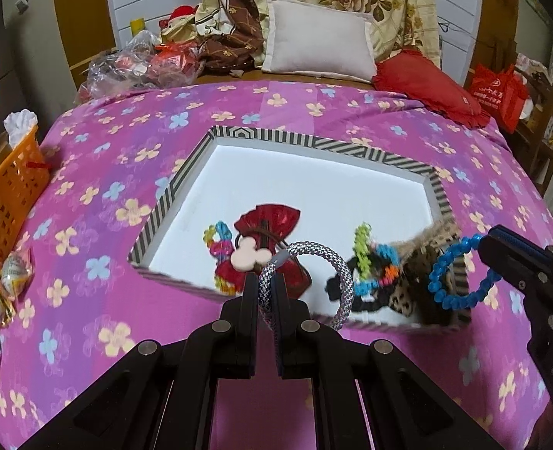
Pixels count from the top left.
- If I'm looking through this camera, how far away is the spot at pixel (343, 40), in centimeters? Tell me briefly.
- The estimated depth of the spot at pixel (343, 40) from the camera is 62.2 cm.
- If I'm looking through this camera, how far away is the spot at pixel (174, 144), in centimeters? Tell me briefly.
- The estimated depth of the spot at pixel (174, 144) from the camera is 35.0 cm.
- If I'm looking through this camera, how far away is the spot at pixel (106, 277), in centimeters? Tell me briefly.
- The estimated depth of the spot at pixel (106, 277) from the camera is 20.8 cm.
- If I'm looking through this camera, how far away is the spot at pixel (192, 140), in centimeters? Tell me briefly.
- The estimated depth of the spot at pixel (192, 140) from the camera is 35.7 cm.
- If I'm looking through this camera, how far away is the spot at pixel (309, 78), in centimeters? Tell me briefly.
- The estimated depth of the spot at pixel (309, 78) from the camera is 65.8 cm.
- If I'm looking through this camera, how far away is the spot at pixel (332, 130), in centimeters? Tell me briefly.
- The estimated depth of the spot at pixel (332, 130) from the camera is 37.2 cm.
